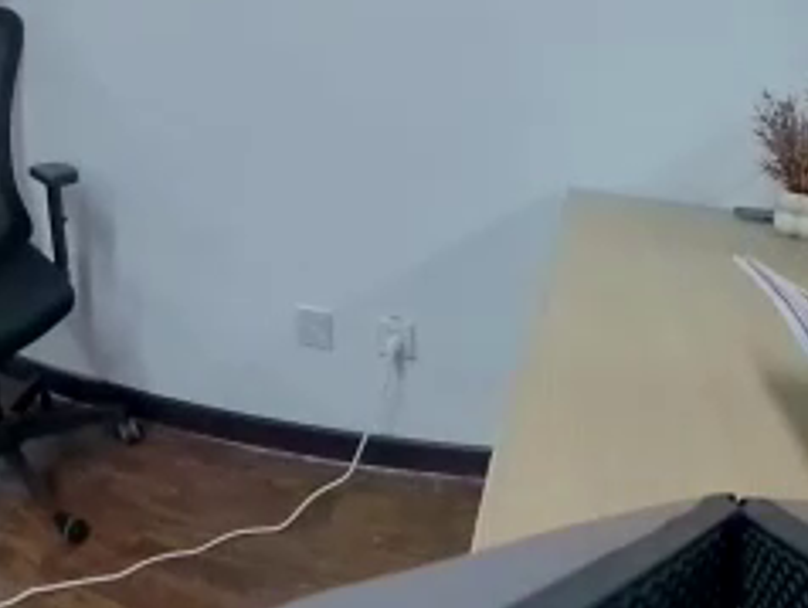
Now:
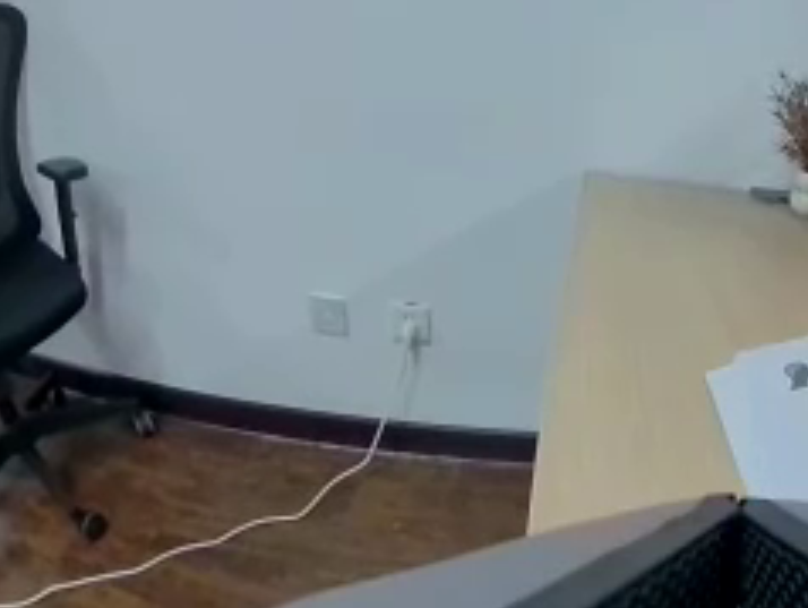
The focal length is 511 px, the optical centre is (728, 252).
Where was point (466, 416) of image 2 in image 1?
[450, 432]
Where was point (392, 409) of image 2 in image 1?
[375, 423]
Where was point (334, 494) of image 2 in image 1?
[315, 506]
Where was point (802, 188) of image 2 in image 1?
[786, 208]
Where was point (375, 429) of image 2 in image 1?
[357, 443]
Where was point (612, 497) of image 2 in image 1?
[587, 509]
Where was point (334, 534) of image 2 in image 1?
[314, 548]
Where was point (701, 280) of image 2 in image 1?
[679, 298]
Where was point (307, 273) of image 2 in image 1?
[292, 285]
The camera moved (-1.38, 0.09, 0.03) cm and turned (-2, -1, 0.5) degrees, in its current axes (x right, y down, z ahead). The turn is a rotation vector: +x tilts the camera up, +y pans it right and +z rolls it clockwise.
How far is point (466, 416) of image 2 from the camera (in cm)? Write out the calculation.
In image 1: (450, 432)
Lens distortion: too large to triangulate
Estimated depth ≈ 112.2 cm
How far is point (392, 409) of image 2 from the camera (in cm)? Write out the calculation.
In image 1: (375, 423)
Lens distortion: too large to triangulate
Estimated depth ≈ 107.8 cm
